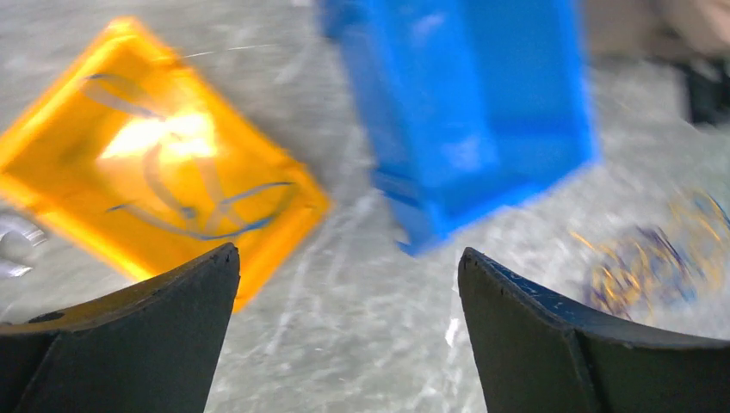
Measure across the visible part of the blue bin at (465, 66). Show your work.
Physical size ≈ 16.6 cm
Edges: (366, 127), (580, 58)
Size in the image = √((580 − 366)² + (127 − 58)²) = 225 px
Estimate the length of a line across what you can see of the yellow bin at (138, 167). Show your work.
Physical size ≈ 18.1 cm
Edges: (50, 89), (266, 280)
Size in the image = √((266 − 50)² + (280 − 89)²) = 288 px
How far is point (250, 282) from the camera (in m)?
0.290
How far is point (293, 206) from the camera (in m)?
0.301
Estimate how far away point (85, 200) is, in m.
0.243
